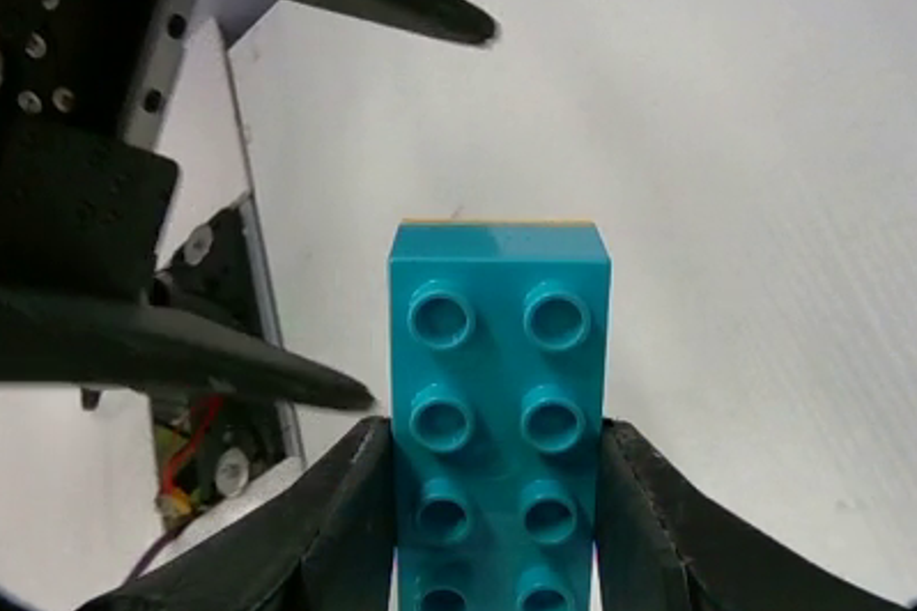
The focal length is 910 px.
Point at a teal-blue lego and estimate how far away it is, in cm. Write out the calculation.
Pixel: (499, 304)
Edge pixels: (394, 426), (600, 426)
Span in the image = 600 - 394 = 206 px
Actual span ≈ 3.1 cm
Depth = focal length · actual span / span in the image = 910 · 3.1 / 206 = 13.7 cm
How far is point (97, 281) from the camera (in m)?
0.220
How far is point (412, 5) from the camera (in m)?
0.189
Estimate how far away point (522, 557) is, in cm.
14.2
